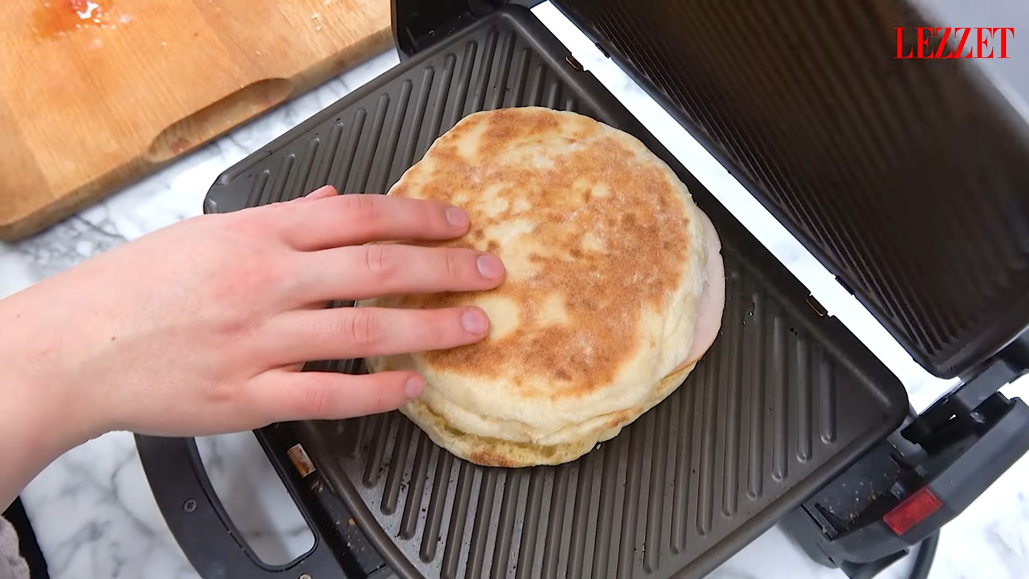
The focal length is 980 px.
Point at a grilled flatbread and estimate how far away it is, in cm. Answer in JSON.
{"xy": [560, 287], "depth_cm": 44.5}
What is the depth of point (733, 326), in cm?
48.0
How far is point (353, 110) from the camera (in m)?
0.537
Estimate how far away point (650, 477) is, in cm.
44.8
